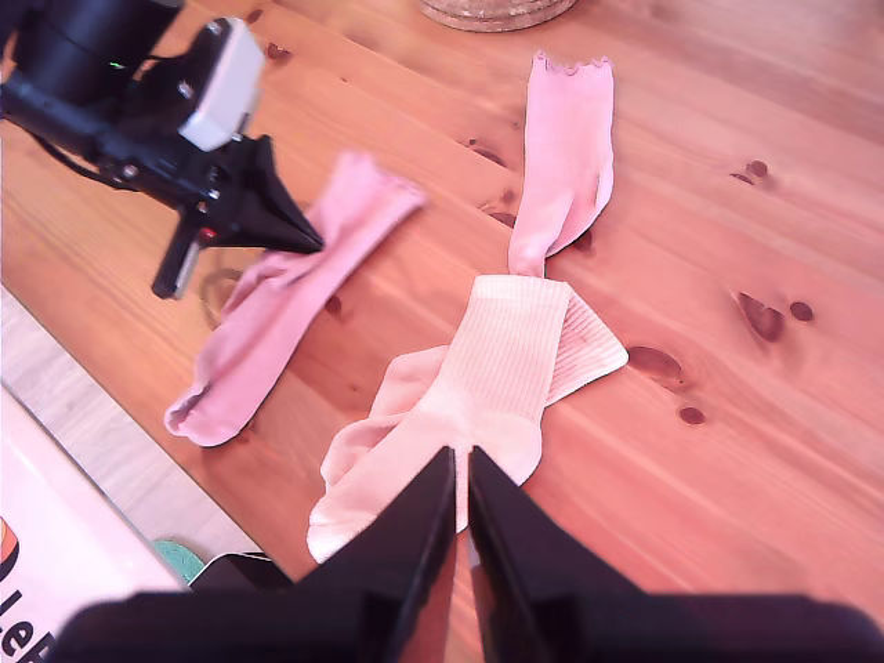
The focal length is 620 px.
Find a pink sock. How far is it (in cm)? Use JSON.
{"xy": [281, 293], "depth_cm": 44.7}
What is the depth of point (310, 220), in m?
0.47
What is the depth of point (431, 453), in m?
0.35
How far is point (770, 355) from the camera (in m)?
0.39
